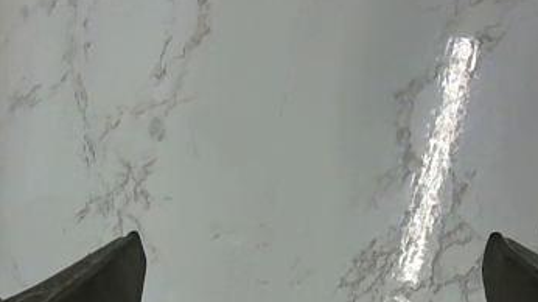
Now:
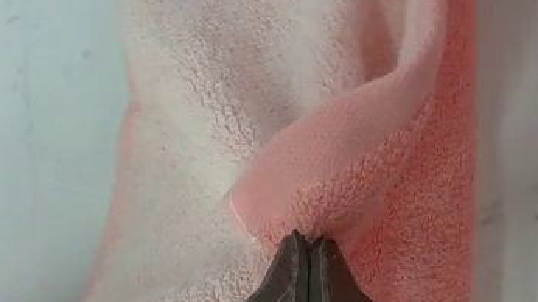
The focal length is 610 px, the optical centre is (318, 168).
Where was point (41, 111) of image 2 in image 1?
out of view
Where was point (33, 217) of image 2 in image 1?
out of view
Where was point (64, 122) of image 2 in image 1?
out of view
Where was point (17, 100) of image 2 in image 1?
out of view
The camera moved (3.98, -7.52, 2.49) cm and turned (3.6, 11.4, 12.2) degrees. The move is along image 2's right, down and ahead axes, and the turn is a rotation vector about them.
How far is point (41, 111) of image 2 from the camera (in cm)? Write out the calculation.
Same point in image 1: out of view, so can't triangulate
Depth ≈ 23.1 cm
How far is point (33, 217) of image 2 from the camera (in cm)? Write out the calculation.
Same point in image 1: out of view, so can't triangulate
Depth ≈ 24.1 cm
